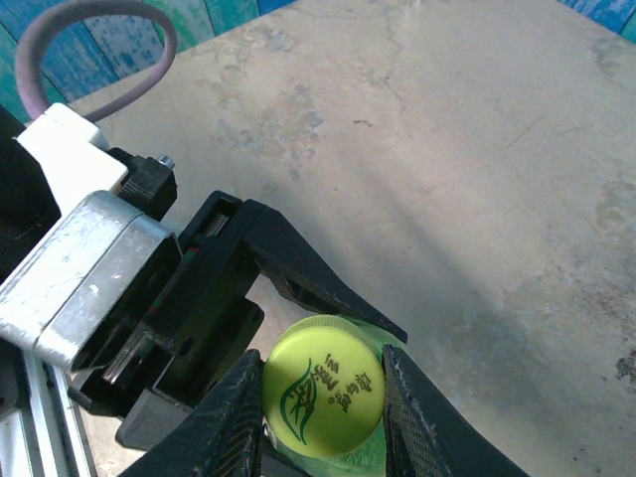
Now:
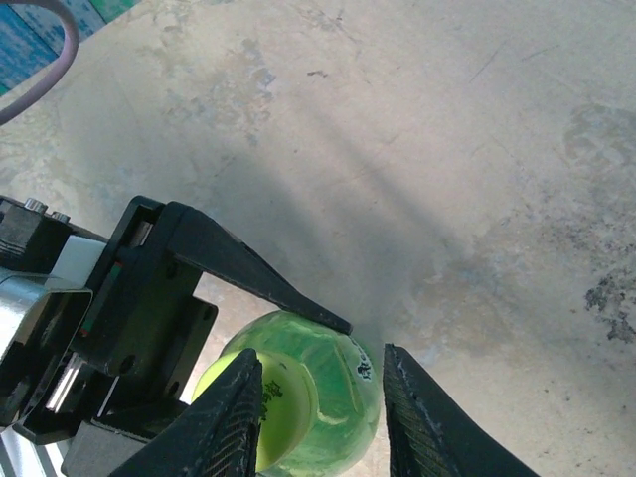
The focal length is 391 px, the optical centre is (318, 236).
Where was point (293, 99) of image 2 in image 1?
[338, 142]
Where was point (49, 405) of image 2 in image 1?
[105, 376]
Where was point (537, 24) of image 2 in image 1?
[570, 105]
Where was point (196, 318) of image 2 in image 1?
[246, 318]
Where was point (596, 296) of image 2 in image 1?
[628, 366]
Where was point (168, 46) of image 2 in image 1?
[225, 81]
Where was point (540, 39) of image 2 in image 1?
[573, 118]
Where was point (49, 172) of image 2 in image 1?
hidden
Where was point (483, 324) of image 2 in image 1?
[510, 380]
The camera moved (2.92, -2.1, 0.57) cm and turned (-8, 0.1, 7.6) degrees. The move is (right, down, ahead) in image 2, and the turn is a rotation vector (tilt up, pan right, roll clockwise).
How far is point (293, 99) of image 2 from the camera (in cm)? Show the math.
In image 1: (338, 142)
Lens distortion: small
With the camera's turn undone = (338, 142) rotated by (8, -0.1, -7.6) degrees = (321, 80)
Disparity in x = 321 - 293 = 28 px
Pixels from centre = 321 - 318 = 3 px
Depth = (focal length * move right - pixels from centre * move ahead) / disparity = (391 * 2.92 - 3 * 0.57) / 28 = (1141.72 - 1.71) / 28 = 1140.01 / 28 = 40.7 cm
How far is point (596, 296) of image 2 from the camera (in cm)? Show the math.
In image 1: (628, 366)
Lens distortion: small
With the camera's turn undone = (628, 366) rotated by (8, -0.1, -7.6) degrees = (629, 268)
Disparity in x = 629 - 596 = 33 px
Pixels from centre = 629 - 318 = 311 px
Depth = (focal length * move right - pixels from centre * move ahead) / disparity = (391 * 2.92 - 311 * 0.57) / 33 = (1141.72 - 177.27) / 33 = 964.45 / 33 = 29.2 cm
